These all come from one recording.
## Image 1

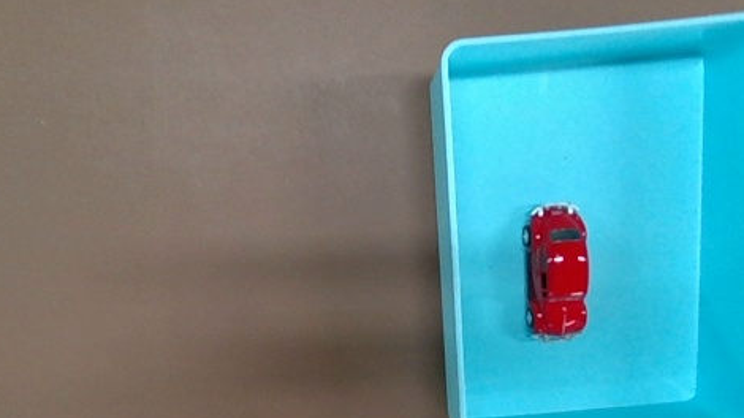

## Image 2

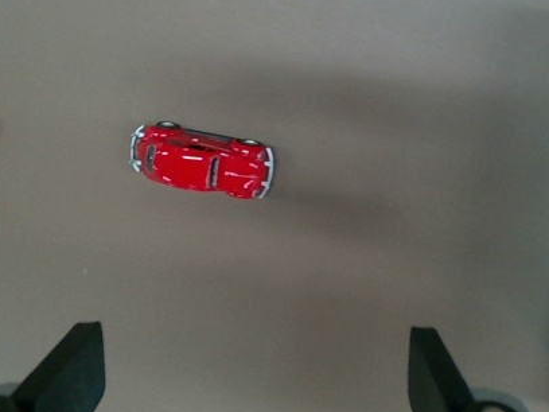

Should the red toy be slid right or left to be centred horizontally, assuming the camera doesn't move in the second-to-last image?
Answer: left
